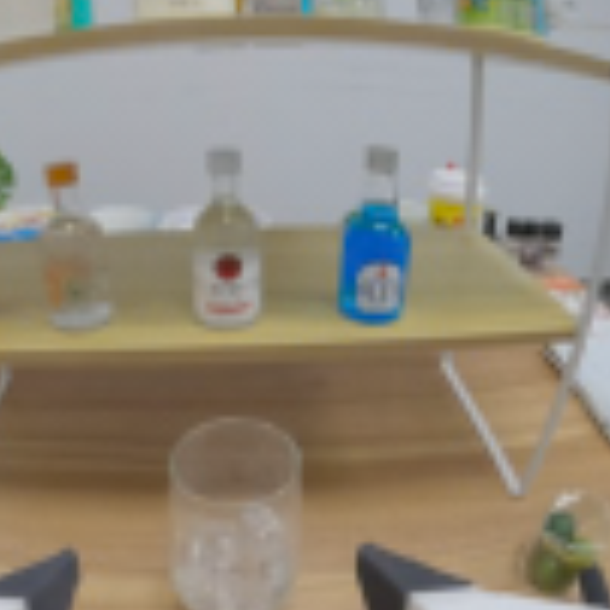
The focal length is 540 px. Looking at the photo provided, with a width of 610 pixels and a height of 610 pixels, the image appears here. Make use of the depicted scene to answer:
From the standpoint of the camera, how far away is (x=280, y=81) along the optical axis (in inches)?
75.70

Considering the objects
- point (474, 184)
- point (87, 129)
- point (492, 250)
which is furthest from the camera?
point (87, 129)

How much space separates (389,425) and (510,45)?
0.343 meters

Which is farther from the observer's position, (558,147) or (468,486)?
(558,147)

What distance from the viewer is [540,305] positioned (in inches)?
13.62

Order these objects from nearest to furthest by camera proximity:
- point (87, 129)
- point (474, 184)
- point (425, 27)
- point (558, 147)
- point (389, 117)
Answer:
point (425, 27) → point (474, 184) → point (87, 129) → point (389, 117) → point (558, 147)

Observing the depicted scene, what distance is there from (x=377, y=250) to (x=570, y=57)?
0.160 metres

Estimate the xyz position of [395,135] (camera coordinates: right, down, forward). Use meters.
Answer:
(0.392, -0.689, 2.086)

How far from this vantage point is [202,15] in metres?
0.221

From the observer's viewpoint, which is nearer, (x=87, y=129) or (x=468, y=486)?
(x=468, y=486)

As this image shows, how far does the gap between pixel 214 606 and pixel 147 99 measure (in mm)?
1967

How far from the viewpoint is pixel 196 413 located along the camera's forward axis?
476mm

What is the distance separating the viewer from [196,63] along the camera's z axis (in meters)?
1.841

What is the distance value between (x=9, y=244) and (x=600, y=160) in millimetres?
2638

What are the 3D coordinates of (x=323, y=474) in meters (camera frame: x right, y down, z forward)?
(0.018, 0.137, 0.414)

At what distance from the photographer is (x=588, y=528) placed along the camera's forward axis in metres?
0.311

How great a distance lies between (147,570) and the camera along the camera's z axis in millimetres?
316

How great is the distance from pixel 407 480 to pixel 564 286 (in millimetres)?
523

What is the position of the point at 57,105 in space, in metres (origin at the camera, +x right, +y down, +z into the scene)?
(-0.949, -0.802, 1.816)

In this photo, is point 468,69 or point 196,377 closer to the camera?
point 196,377

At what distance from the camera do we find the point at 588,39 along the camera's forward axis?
1988 mm

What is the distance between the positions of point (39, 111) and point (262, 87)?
89.9 cm

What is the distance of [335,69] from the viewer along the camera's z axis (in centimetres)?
193.2
